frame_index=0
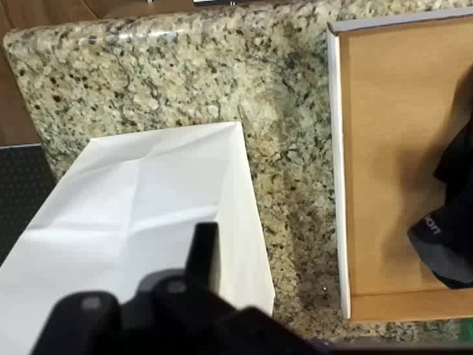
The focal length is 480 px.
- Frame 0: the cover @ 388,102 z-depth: 42.8 cm.
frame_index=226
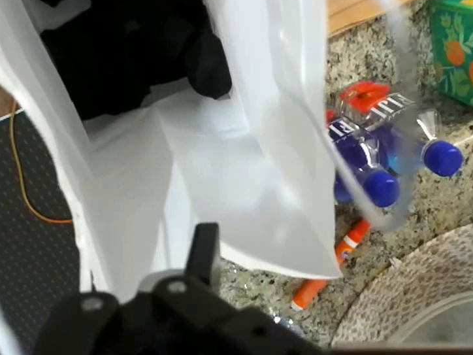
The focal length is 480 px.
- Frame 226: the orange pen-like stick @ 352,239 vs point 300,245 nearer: Point 300,245.
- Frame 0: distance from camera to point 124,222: 33.9 cm.
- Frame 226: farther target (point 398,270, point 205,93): Point 398,270.
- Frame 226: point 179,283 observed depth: 11.6 cm.
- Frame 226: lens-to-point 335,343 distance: 56.5 cm.
